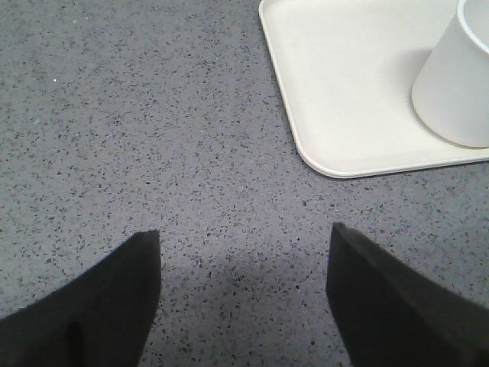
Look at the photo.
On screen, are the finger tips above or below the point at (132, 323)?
Above.
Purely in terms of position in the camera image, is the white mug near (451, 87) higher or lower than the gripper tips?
Higher.
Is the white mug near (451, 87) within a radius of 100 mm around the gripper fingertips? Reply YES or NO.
NO.
